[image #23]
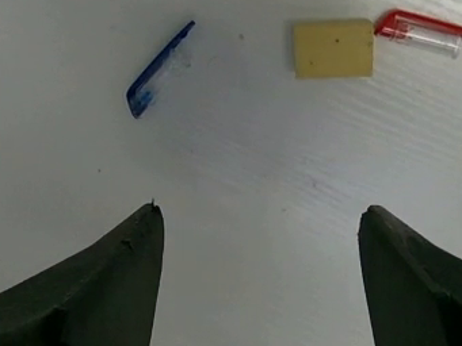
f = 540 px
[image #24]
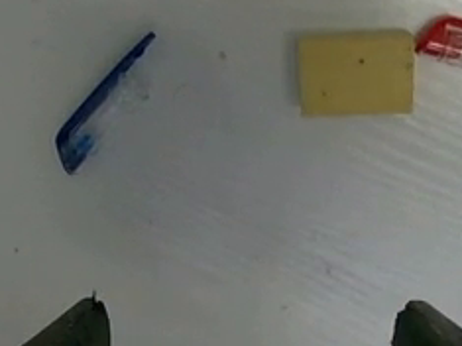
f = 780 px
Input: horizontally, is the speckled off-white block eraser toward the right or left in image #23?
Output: right
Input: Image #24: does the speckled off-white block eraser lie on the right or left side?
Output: right
